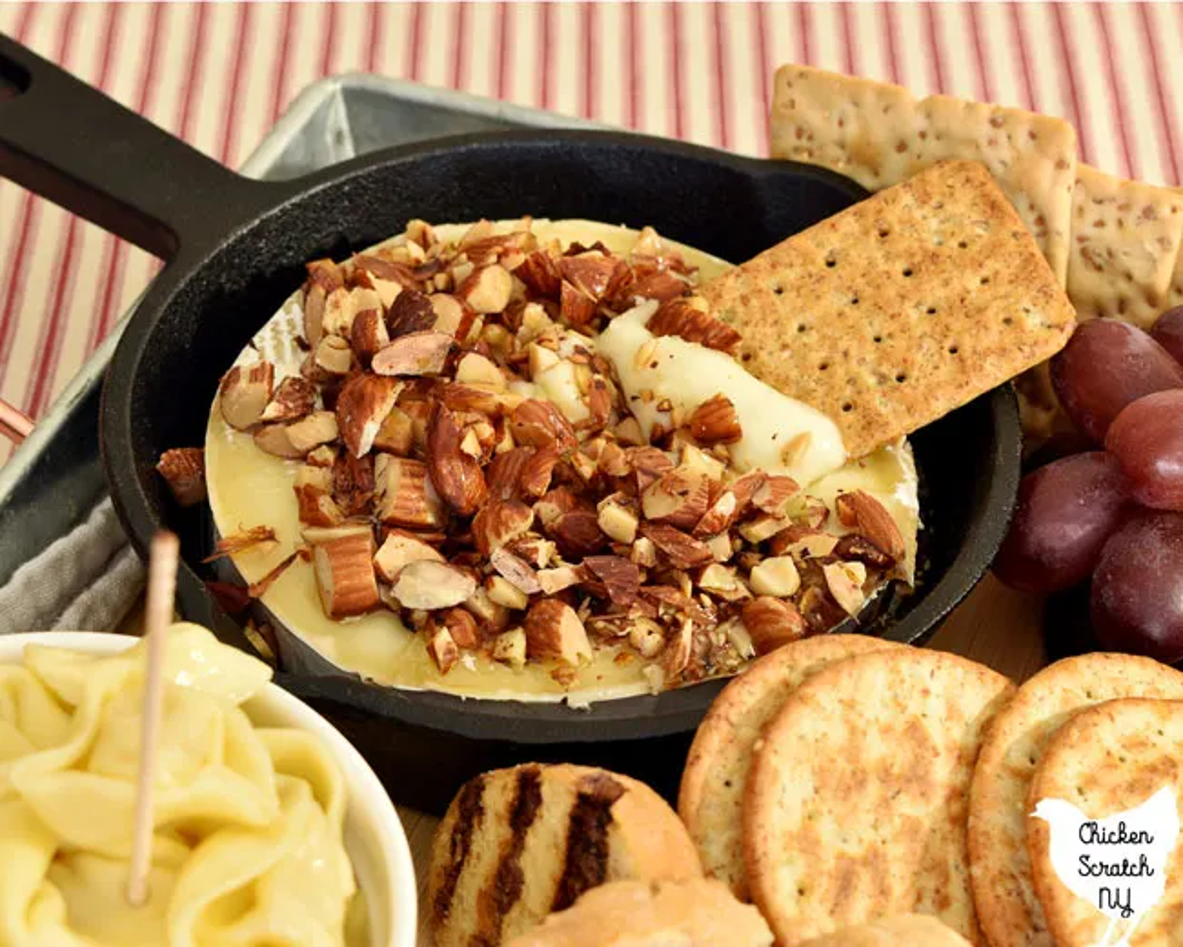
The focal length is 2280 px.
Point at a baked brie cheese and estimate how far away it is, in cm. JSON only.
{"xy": [539, 470], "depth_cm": 35.4}
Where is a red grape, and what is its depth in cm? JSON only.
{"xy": [1061, 523], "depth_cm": 36.9}
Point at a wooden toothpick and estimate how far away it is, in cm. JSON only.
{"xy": [153, 703], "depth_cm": 26.3}
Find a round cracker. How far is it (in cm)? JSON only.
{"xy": [869, 794], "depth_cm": 32.1}
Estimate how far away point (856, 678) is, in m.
0.322
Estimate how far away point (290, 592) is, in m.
0.353
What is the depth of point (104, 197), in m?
0.398
